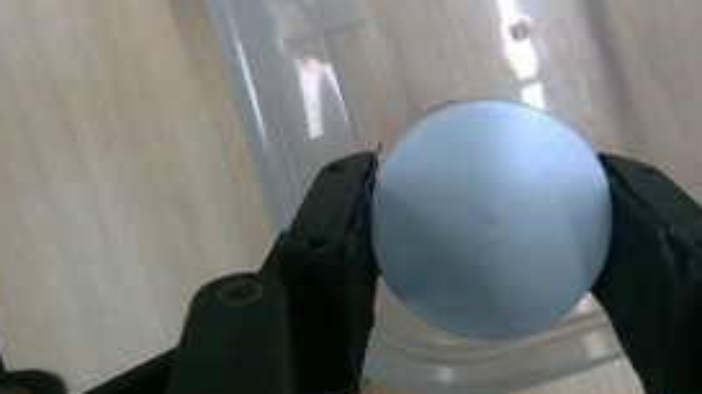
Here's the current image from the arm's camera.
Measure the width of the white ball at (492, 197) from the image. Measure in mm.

Close to 38 mm.

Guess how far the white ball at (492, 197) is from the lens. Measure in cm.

I'd estimate 8.7 cm.

